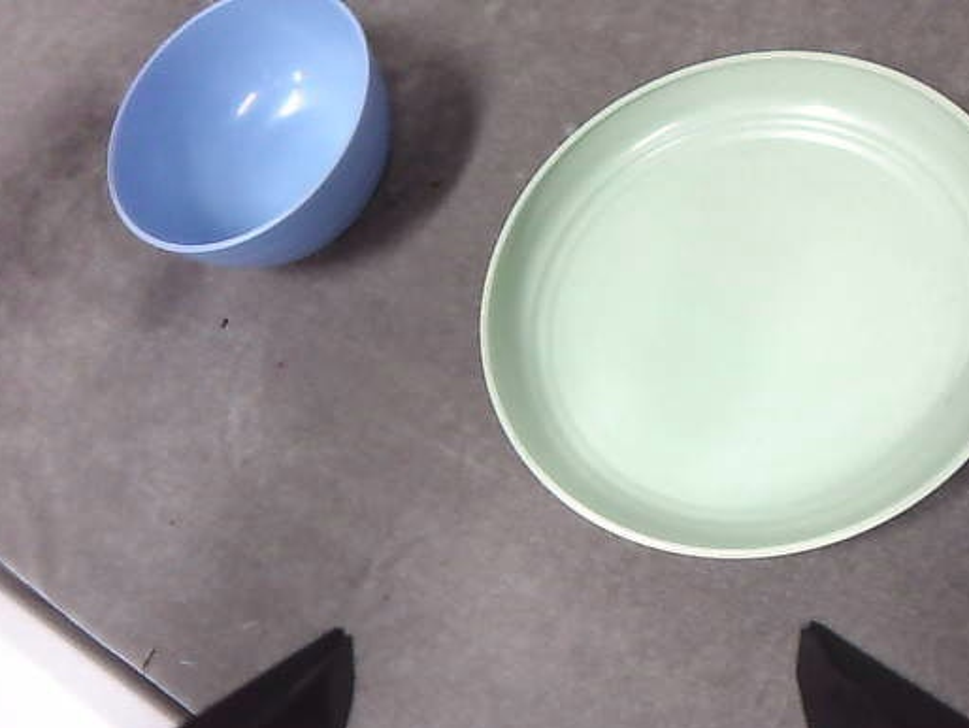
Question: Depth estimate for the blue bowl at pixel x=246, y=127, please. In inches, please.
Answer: 17 in.

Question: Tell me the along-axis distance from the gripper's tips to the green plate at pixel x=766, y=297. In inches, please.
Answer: 9 in.

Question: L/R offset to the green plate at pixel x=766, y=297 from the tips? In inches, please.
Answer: 3 in right.

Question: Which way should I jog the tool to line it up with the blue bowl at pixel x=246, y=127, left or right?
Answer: Left.

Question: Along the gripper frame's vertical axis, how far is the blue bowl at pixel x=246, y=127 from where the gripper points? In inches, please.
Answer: 3 in up.

